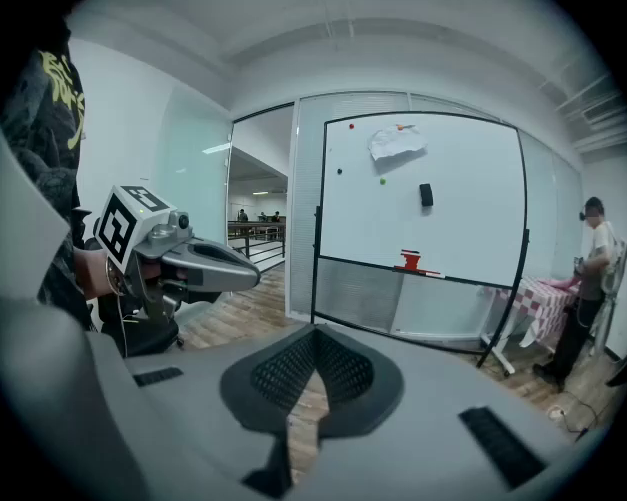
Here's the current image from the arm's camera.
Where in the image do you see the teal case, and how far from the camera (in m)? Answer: This photo doesn't show any teal case.
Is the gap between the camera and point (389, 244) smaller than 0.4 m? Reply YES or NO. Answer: NO
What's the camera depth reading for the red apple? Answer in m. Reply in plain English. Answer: No red apple in view, so I can't say.
